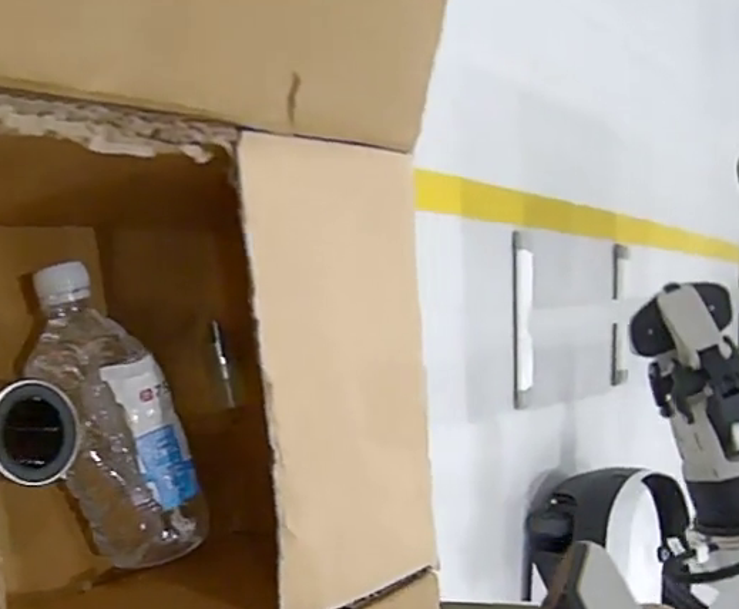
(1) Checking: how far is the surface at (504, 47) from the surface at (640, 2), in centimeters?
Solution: 105.8
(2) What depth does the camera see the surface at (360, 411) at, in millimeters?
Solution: 361
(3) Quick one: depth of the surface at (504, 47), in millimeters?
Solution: 2180
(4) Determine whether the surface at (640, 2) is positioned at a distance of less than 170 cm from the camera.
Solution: No.
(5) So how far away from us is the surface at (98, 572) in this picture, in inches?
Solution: 14.9
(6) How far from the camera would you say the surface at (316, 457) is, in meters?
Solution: 0.331
